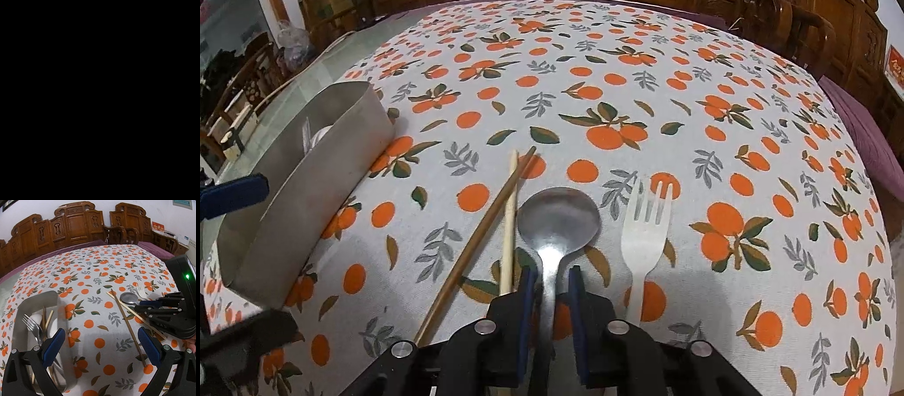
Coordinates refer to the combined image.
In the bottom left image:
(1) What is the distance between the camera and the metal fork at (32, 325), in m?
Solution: approx. 0.170 m
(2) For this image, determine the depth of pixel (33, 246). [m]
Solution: approx. 0.869 m
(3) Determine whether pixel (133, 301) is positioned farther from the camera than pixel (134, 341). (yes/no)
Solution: yes
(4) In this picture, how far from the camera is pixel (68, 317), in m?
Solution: approx. 0.210 m
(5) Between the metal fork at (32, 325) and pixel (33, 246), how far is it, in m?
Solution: approx. 1.242 m
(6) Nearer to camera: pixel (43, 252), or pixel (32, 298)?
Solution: pixel (32, 298)
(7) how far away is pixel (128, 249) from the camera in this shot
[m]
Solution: approx. 0.500 m
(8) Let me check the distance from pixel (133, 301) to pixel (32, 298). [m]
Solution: approx. 0.259 m
